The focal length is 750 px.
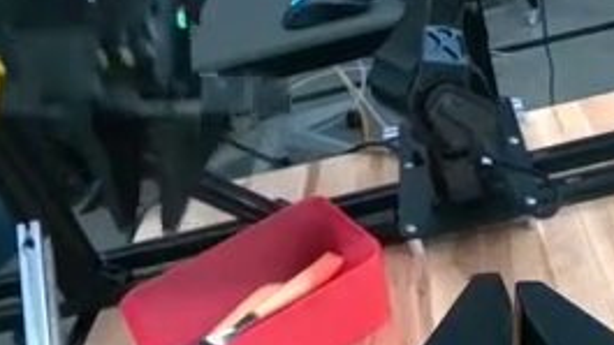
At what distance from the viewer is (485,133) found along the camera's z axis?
61.0cm

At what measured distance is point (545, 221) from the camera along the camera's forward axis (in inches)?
24.93

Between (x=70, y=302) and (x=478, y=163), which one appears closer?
(x=478, y=163)

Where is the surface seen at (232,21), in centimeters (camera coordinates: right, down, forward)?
(-10.6, -23.0, 118.8)

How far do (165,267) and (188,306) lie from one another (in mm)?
131

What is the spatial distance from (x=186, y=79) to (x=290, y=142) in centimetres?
217.4

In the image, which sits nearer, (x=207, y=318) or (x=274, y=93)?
(x=274, y=93)

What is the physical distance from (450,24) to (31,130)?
0.352 meters

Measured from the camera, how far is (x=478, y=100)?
0.600 meters

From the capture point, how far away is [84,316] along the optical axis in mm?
749

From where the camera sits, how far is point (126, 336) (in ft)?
2.299

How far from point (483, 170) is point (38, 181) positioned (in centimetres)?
37.7

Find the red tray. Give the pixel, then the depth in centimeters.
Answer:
(307, 318), 55.7 centimeters

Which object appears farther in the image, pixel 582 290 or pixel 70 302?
pixel 70 302

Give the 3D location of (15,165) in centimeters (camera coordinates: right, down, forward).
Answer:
(-23.2, -0.5, 66.7)

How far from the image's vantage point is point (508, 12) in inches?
130.89

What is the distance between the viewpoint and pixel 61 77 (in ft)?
1.563

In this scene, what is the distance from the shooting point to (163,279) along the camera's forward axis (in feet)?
2.068
